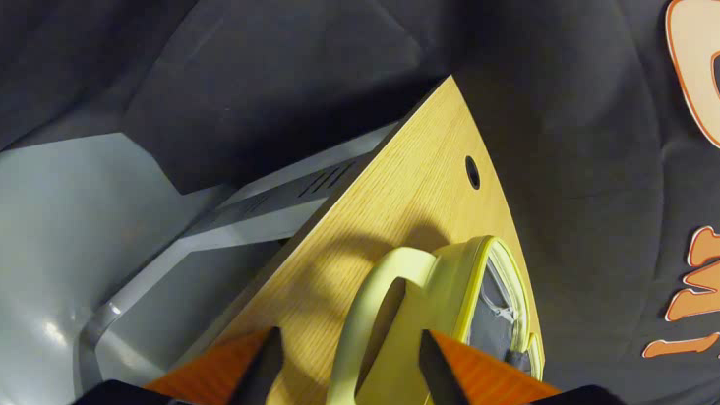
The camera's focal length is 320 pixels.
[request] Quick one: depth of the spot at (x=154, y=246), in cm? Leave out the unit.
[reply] 79.8
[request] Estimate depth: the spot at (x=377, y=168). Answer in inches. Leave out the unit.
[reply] 9.8
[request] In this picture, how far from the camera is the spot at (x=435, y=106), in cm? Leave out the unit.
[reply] 39.9
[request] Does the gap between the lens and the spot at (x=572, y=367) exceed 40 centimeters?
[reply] Yes
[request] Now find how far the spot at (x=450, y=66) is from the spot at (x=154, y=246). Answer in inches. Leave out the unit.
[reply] 36.9
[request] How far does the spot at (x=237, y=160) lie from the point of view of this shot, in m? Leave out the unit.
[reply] 0.738
